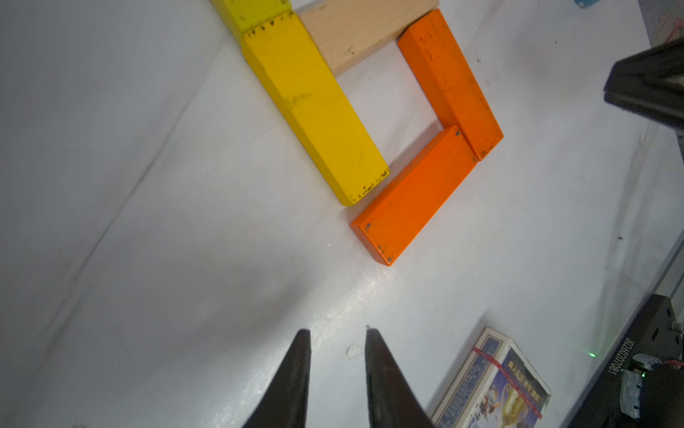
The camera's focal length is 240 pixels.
Operator: The orange block at pixel 428,46: how do the jaws need to move on all three axes to get there? Tell me briefly.
Robot: 53mm right, 104mm up and 104mm forward in the hand's frame.
Operator: how much do we translate the arm in the plane at right angles to the fingers to target the beige block at pixel 350,27
Answer in a sentence.
Robot: Adjust 6mm right and 110mm up.
